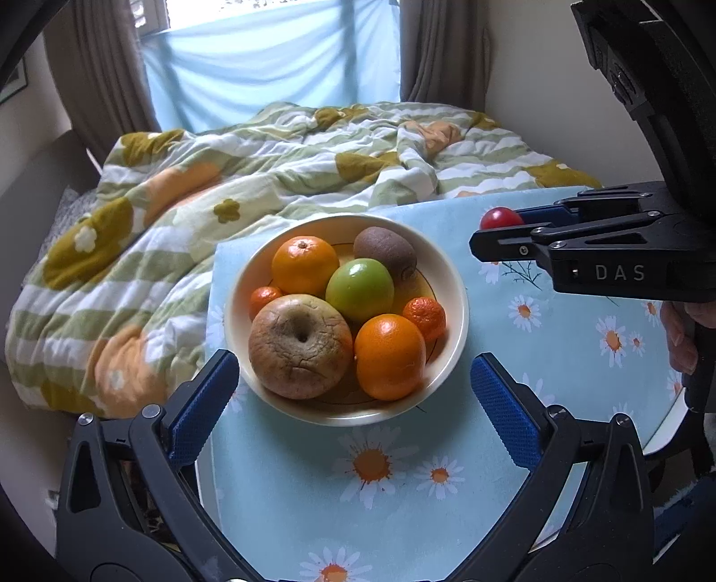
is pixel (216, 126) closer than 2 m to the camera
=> Yes.
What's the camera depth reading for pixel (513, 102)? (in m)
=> 0.962 m.
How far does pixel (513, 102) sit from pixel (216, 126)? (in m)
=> 1.502 m.
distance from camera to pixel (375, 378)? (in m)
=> 0.163 m.
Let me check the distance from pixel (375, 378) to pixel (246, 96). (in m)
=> 1.476 m.
